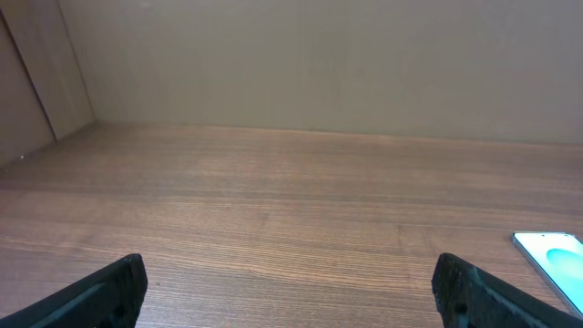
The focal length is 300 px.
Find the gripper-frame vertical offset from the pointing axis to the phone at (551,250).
down 15.6 centimeters

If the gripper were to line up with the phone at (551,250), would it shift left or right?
right

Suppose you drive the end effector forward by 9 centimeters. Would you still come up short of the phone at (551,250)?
yes

